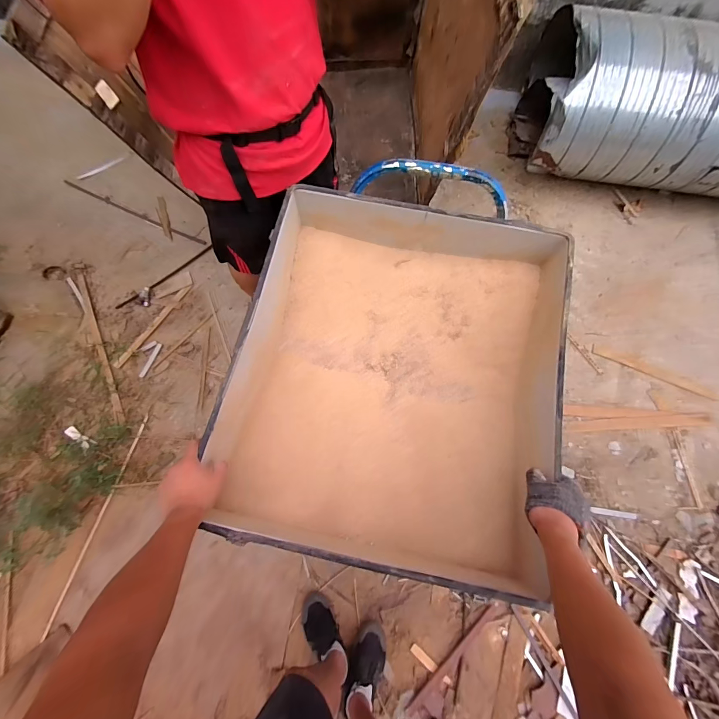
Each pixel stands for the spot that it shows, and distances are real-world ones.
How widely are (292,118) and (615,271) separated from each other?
1.58 metres

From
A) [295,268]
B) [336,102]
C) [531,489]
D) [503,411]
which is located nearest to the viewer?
[531,489]

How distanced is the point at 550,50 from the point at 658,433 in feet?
5.57

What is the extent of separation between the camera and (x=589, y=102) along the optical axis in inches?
51.21

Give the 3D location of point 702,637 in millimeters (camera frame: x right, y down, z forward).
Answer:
(1137, 920, 1143)

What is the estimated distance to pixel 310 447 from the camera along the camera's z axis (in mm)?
793

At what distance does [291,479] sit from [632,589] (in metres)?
1.28

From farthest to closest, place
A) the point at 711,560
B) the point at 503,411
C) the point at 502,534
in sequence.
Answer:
the point at 711,560 > the point at 503,411 > the point at 502,534

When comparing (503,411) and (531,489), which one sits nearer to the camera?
(531,489)

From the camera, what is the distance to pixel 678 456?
4.371ft

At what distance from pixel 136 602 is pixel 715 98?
84.91 inches

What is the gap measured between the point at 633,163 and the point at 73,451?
2462mm

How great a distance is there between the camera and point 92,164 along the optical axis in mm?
1636

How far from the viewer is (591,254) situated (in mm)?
1587

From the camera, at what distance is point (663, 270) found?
157.8 centimetres

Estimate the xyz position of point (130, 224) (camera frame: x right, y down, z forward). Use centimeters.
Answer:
(-106.1, -62.5, 159.8)

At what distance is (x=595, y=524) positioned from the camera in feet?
4.10

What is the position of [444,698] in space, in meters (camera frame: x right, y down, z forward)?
(0.269, 1.078, 1.096)

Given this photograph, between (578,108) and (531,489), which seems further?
(578,108)

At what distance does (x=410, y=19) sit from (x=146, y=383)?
194.4cm

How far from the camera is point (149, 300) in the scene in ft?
4.87

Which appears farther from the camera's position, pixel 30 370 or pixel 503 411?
pixel 30 370

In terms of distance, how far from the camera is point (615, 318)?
1.52 m
